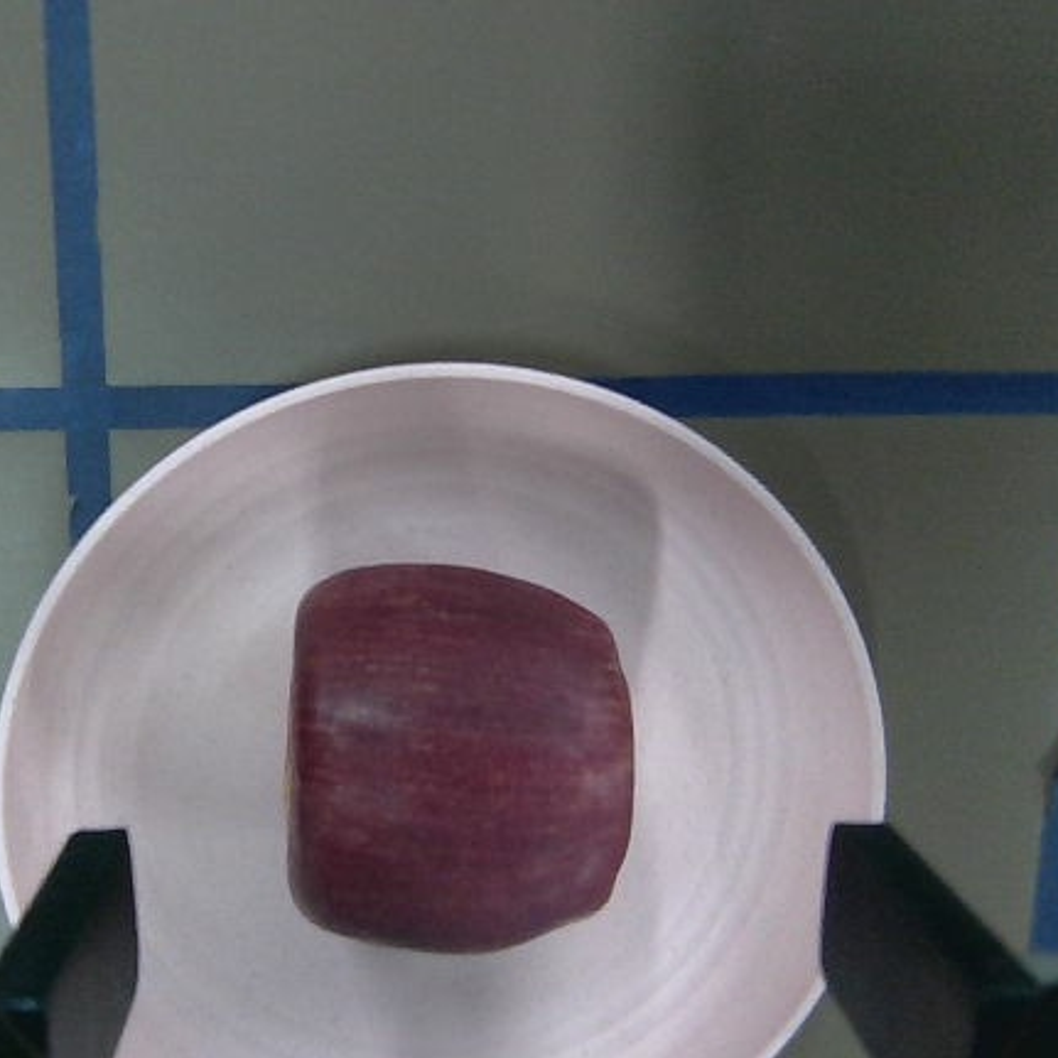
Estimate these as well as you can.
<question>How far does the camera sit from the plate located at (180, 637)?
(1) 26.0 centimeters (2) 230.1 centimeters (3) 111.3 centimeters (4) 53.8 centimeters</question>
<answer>(1)</answer>
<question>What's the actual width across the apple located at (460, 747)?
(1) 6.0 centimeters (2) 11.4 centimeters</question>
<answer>(1)</answer>
